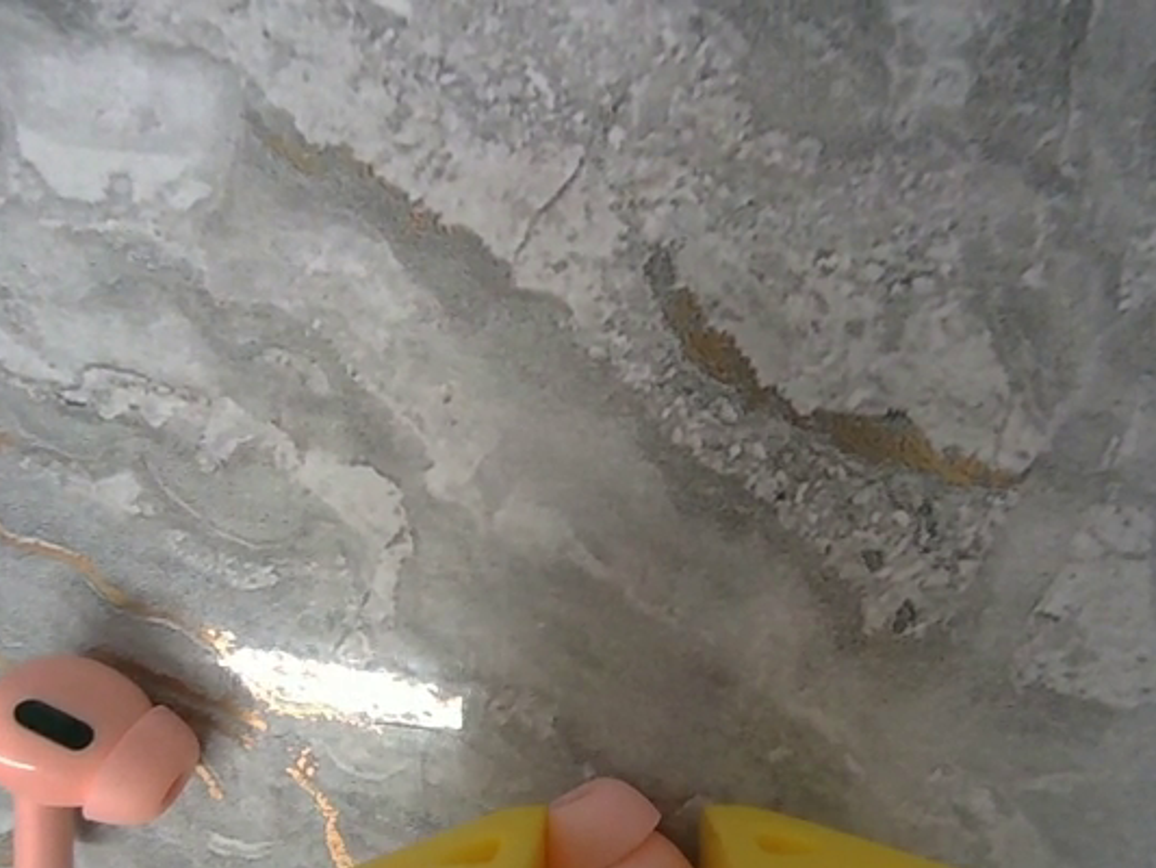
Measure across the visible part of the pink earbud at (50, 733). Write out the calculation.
Actual size: about 2.0 cm
Edges: (7, 674), (116, 823)
Size in the image = sqrt((116 - 7)^2 + (823 - 674)^2) = 185 px
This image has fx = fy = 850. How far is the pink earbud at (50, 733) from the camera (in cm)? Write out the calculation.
Depth = focal length * actual size / size in the image = 850 * 2.0 / 185 = 9.2 cm
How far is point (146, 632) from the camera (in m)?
0.097
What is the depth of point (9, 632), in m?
0.100
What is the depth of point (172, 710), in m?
0.100
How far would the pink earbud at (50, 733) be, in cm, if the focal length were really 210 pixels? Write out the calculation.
Depth = focal length * actual size / size in the image = 210 * 2.0 / 185 = 2.3 cm
